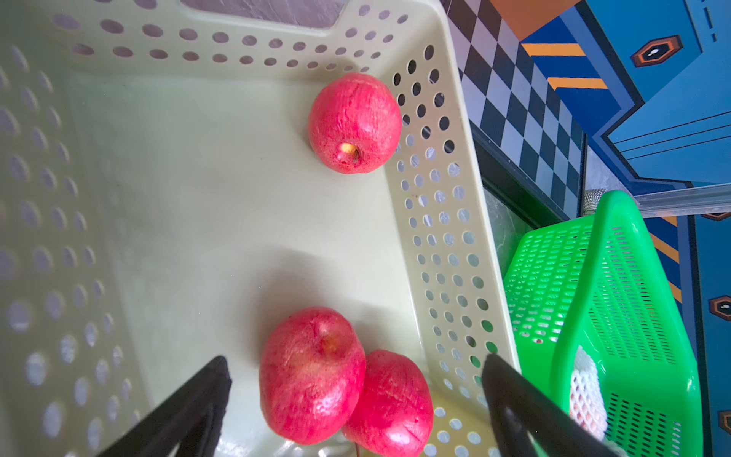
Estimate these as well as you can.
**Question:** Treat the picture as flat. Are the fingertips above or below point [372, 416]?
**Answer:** Above.

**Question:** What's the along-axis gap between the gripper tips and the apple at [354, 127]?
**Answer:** 9.8cm.

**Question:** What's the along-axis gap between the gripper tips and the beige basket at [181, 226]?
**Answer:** 7.0cm.

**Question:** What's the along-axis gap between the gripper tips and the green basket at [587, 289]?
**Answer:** 9.1cm.

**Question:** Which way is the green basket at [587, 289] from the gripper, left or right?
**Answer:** Right.

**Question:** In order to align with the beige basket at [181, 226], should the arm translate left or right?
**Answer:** Left.

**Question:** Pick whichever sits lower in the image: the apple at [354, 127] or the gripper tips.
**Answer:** The gripper tips.

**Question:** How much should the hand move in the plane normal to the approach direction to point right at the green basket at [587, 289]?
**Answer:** 17.6cm to the right, then 4.2cm down.

